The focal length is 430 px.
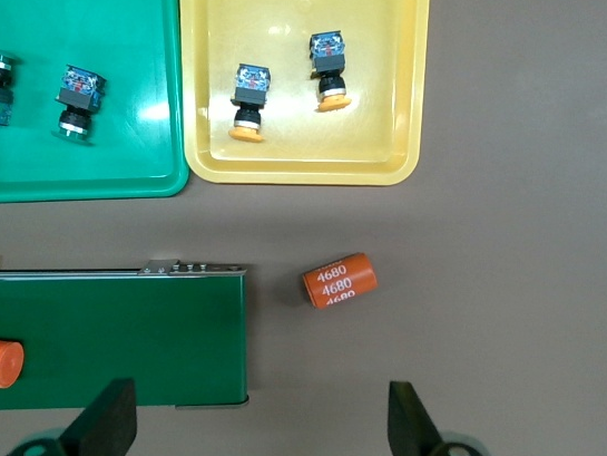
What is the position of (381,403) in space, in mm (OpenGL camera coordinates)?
(104, -234, -574)

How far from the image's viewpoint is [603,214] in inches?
21.82

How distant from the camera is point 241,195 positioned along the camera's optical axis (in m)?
0.513

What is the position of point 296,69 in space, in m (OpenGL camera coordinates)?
(-0.008, 0.181, -0.495)

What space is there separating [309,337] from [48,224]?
0.344 meters

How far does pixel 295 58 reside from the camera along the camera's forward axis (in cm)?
49.3

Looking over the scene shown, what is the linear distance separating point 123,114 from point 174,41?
0.331ft

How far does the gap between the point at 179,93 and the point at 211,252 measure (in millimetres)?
186

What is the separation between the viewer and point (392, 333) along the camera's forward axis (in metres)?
0.558

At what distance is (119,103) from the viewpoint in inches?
19.10

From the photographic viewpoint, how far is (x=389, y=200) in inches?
20.84

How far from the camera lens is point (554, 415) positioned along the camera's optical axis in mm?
598

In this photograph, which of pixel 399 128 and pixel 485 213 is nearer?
pixel 399 128

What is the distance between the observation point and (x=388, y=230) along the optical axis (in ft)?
1.756

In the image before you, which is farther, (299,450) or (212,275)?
(299,450)

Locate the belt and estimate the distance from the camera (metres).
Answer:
(91, 340), 0.457 metres

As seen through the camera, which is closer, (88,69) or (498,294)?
(88,69)

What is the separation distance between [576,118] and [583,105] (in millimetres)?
17
